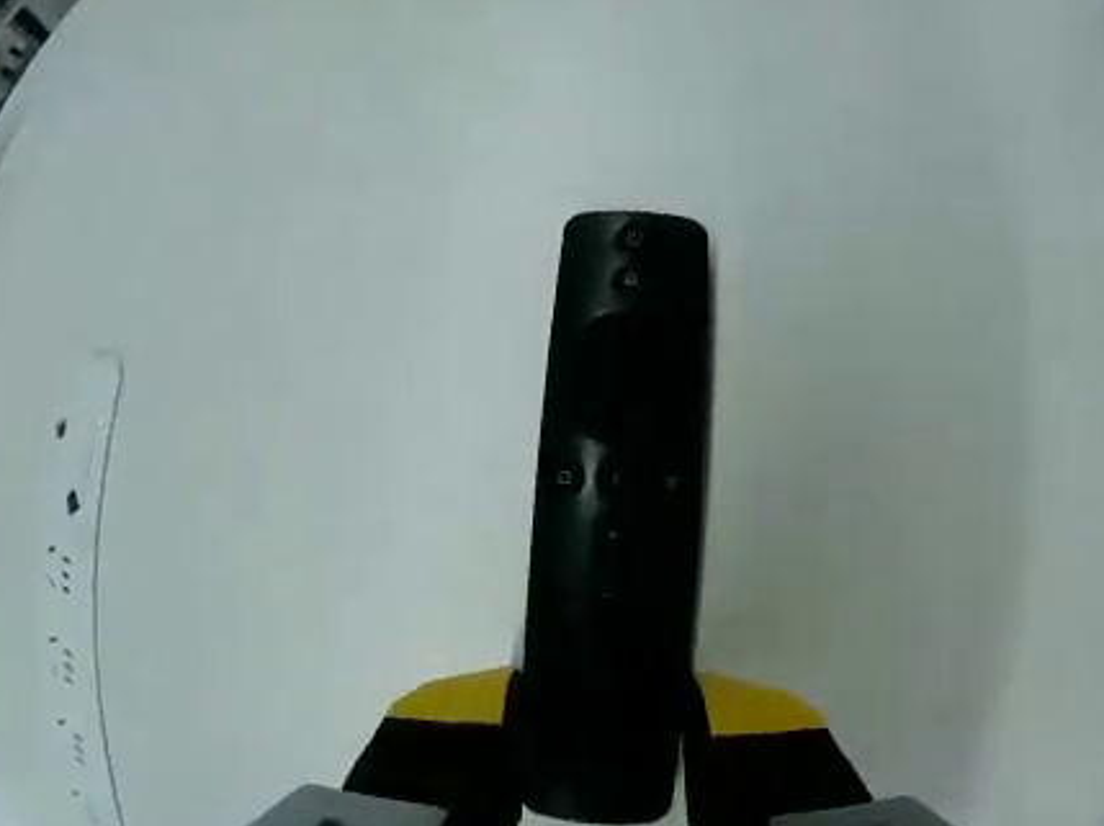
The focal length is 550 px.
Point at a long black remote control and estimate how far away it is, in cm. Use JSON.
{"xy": [600, 688], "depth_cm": 10.3}
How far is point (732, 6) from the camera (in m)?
0.173
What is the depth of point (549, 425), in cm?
11.9
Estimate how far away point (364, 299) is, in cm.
15.2
